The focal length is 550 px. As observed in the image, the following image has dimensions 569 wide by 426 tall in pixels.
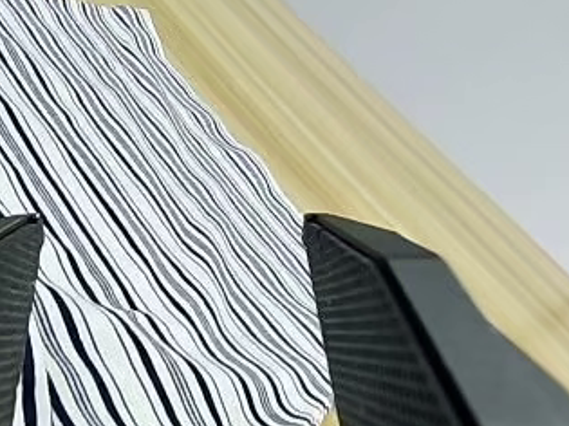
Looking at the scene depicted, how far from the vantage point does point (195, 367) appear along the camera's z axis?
196 millimetres

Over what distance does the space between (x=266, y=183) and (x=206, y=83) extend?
0.377 ft

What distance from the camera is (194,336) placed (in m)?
0.209

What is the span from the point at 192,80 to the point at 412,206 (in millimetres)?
270

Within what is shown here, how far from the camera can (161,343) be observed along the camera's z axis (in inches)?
7.53

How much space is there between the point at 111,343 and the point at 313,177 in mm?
285

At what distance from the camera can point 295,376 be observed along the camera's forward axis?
0.774 ft

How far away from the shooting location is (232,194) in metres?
0.323

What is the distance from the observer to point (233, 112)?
16.81 inches

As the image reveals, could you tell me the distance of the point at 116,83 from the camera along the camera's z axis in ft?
1.062

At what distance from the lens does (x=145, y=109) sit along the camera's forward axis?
32.4 cm

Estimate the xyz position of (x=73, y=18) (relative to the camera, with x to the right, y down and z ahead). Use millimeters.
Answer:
(-139, -129, 342)

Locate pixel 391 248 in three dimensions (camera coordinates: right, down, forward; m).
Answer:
(0.015, 0.005, 0.081)

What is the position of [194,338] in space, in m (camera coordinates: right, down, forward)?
(-0.034, 0.048, 0.208)

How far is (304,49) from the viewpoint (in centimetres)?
79.3

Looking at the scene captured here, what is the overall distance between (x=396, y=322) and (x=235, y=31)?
0.576 meters

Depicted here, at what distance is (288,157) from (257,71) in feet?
0.521
